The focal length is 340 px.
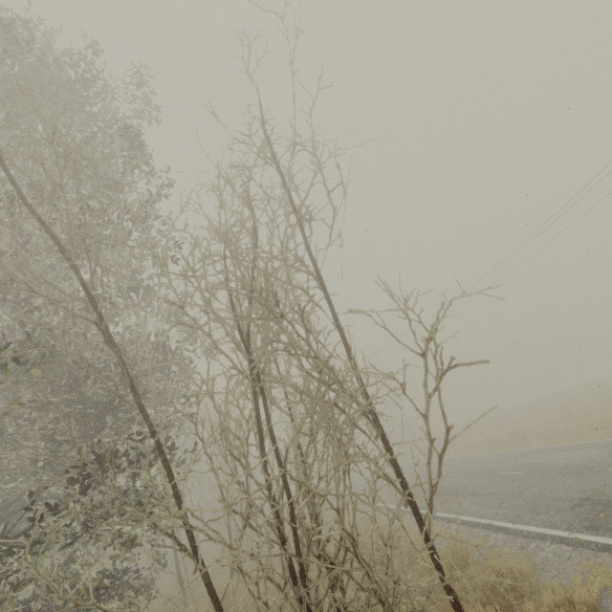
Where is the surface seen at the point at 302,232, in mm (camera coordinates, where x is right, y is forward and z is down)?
(-71, 6102, -1362)

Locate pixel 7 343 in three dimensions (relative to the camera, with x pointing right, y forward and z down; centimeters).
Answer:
(-483, 541, 59)

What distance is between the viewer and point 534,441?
1910cm

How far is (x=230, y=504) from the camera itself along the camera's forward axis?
8.16 feet

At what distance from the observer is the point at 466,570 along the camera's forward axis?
25.9 ft

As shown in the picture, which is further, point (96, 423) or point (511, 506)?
point (511, 506)

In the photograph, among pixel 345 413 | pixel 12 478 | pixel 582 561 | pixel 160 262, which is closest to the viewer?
pixel 345 413

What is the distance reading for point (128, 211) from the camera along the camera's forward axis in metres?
7.86

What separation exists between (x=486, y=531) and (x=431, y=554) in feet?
25.7

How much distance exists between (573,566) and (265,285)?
27.4 feet

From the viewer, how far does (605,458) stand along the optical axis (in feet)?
36.9

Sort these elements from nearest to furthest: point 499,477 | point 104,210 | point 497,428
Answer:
1. point 104,210
2. point 499,477
3. point 497,428

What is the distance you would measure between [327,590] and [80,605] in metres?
2.69

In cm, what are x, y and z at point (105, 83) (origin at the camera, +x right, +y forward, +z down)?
(-565, 925, -628)

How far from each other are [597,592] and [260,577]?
5.93m

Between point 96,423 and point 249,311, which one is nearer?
point 249,311

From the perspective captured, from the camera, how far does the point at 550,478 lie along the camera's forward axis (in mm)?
11439

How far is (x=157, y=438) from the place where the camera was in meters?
4.87

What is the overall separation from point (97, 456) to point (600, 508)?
11.5m

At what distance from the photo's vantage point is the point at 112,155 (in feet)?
27.8

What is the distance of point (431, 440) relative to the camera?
429cm

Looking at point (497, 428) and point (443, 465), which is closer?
point (443, 465)

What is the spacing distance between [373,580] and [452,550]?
626 centimetres
